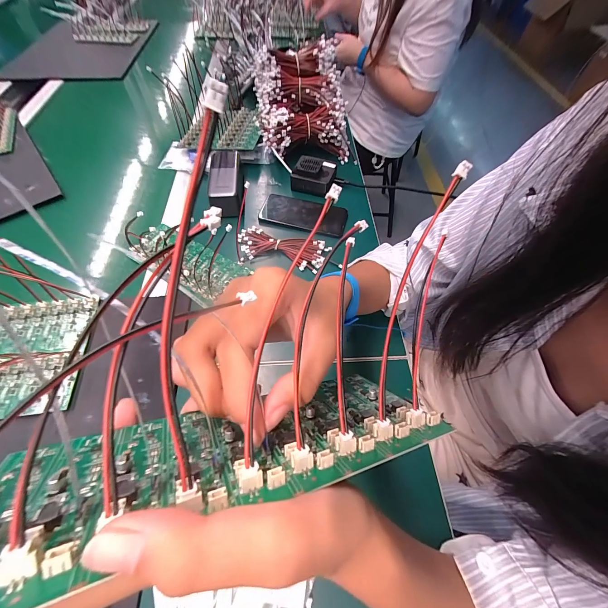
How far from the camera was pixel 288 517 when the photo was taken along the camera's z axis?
9.2 cm

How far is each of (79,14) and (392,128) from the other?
1.044m

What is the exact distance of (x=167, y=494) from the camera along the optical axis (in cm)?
10.6

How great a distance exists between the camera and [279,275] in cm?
14.3

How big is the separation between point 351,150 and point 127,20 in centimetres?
94.3

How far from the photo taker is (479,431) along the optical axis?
15.50 inches

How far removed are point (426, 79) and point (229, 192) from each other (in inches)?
26.79

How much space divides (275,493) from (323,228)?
43.6 centimetres

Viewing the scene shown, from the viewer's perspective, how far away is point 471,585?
0.185 meters

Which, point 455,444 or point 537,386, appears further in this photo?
point 455,444

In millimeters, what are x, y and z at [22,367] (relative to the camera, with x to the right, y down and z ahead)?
(-360, 81, 354)

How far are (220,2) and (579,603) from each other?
1.471 metres

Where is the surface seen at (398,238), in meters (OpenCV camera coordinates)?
(0.481, -0.338, 1.418)

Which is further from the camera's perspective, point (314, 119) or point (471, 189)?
point (314, 119)

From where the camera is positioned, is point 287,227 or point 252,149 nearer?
point 287,227

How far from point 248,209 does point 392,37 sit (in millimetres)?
688

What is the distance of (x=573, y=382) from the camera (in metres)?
0.226

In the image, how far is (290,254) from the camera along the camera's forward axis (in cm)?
46.1

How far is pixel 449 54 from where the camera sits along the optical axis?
0.718 metres

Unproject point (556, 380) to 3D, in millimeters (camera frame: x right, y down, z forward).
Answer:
(215, 65, 236)

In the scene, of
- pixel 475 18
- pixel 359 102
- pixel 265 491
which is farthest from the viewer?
pixel 359 102

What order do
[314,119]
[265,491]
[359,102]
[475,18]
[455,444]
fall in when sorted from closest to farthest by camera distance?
[265,491] < [455,444] < [314,119] < [475,18] < [359,102]

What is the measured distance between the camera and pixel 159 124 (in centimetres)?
141.1
